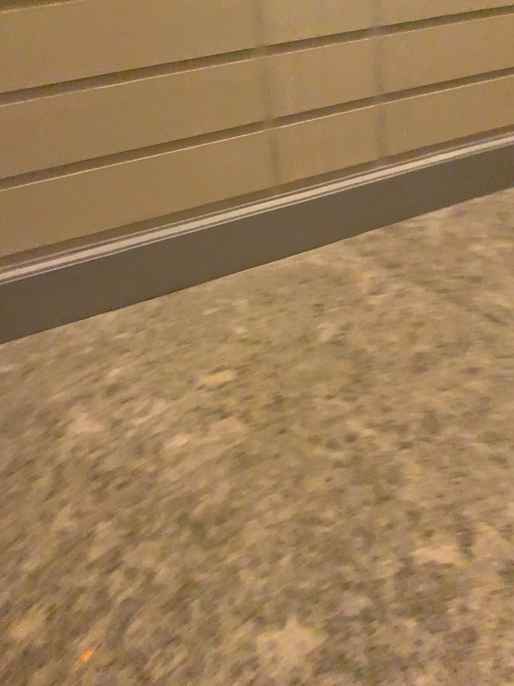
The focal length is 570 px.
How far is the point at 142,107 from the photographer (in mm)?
2375

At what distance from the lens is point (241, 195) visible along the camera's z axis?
272 centimetres

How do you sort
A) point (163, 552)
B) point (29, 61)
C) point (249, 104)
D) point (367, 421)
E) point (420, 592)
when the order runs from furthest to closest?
point (249, 104), point (29, 61), point (367, 421), point (163, 552), point (420, 592)

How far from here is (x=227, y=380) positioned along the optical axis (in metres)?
1.93

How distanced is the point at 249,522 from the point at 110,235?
1.60m

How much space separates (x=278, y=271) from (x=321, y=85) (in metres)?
0.88

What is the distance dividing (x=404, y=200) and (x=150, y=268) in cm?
140

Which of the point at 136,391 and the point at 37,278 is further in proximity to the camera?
the point at 37,278

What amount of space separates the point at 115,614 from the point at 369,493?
639 millimetres

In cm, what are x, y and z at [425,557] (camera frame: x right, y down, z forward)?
(36, 47, 121)

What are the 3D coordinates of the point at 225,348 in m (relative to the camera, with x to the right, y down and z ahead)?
(-0.12, 0.05, 2.12)

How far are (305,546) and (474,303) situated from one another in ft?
4.20

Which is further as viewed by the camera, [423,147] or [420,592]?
[423,147]

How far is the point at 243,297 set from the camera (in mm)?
2492

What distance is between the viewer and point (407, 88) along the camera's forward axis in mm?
2840

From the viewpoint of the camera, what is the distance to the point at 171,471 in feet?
5.12

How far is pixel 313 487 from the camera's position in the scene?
144 centimetres

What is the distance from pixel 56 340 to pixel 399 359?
54.6 inches

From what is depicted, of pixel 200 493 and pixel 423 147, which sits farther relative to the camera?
pixel 423 147

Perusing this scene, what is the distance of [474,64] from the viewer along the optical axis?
2.93 meters

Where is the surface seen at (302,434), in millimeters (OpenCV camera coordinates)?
(134, 282, 1628)

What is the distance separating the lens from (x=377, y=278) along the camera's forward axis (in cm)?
247

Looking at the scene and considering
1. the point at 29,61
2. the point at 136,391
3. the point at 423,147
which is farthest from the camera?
the point at 423,147
